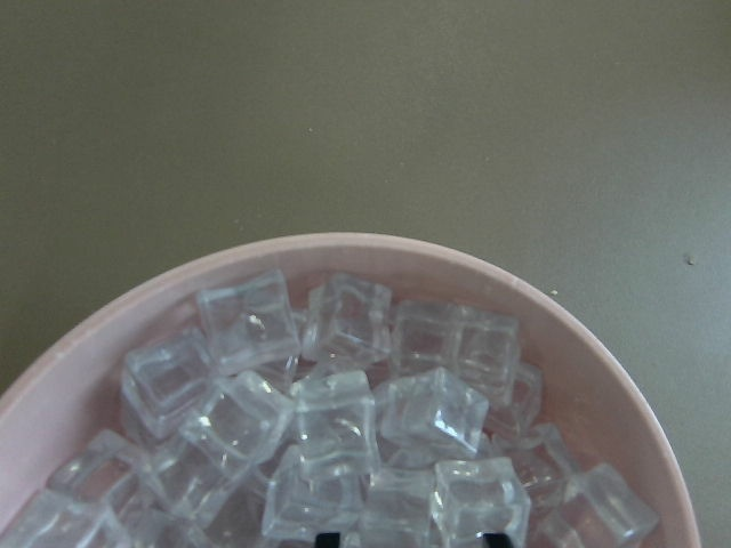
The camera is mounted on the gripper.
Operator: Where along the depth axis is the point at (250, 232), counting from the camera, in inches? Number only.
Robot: 9.1
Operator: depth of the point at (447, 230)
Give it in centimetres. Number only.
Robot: 25.0
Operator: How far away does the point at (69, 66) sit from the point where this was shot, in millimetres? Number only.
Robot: 222
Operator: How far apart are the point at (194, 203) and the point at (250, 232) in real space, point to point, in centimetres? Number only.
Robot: 2.6
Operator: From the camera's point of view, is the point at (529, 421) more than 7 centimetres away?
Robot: Yes.
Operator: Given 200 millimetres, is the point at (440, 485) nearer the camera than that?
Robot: Yes.
